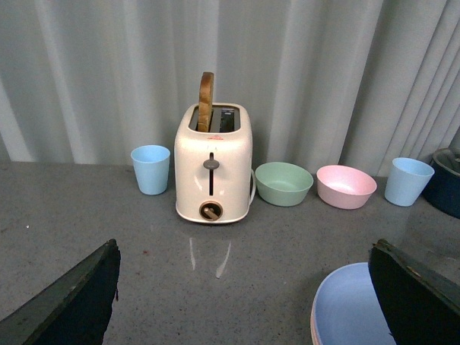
[request] how should u move the fingers to reach the light blue plate seen at x=354, y=336 (side, height, depth)
a: left 6.3 inches / up 10.7 inches / forward 5.9 inches
b: left 6.3 inches / down 10.7 inches / forward 5.9 inches
c: right 6.3 inches / up 10.7 inches / forward 5.9 inches
d: right 6.3 inches / down 10.7 inches / forward 5.9 inches
[reply] d
